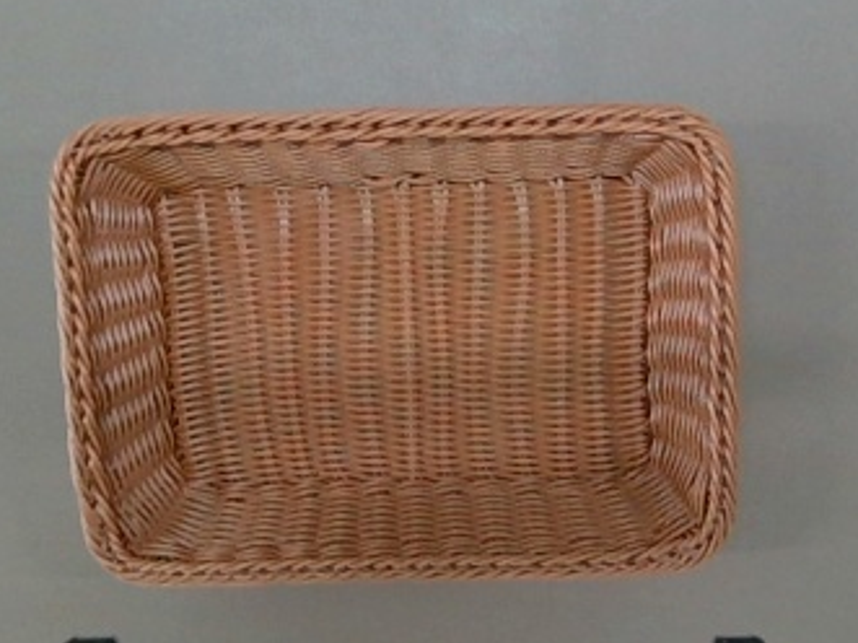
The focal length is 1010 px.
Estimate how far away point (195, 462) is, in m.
0.57
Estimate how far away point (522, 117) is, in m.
0.48
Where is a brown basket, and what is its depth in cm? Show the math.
Pixel: (379, 340)
Edges: (66, 352), (735, 335)
Apparent span = √((735 − 66)² + (352 − 335)²) = 669 px
Actual span ≈ 33.6 cm
Depth = focal length × actual span ÷ apparent span = 1010 × 33.6 ÷ 669 = 50.7 cm
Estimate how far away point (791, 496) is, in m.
0.57
